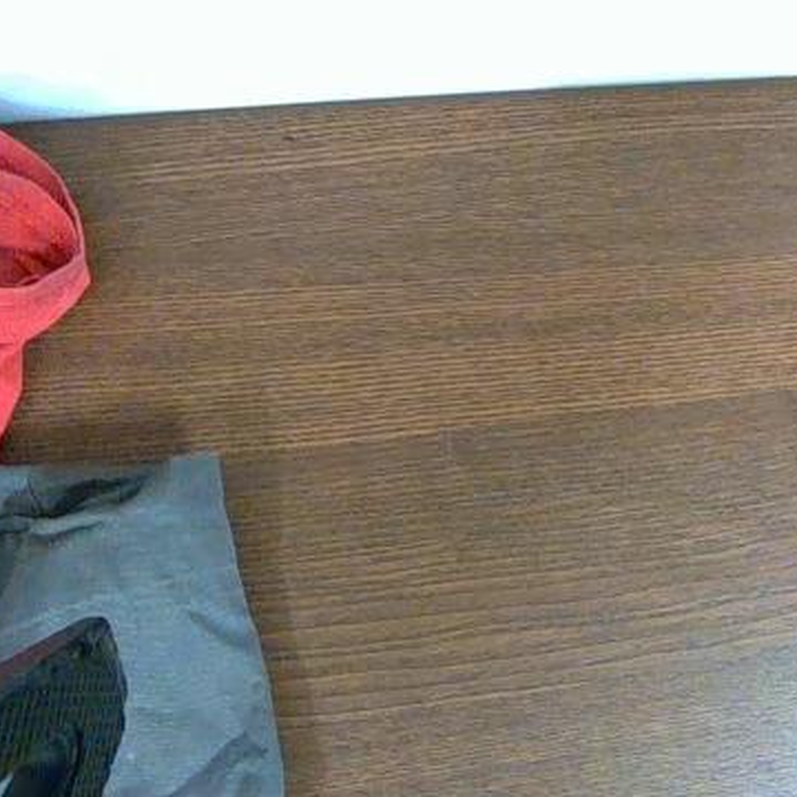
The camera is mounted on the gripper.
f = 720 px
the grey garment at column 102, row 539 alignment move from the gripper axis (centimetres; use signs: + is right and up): (-11.9, -6.9)
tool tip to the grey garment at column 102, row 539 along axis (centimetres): 11.6
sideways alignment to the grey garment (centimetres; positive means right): -11.9
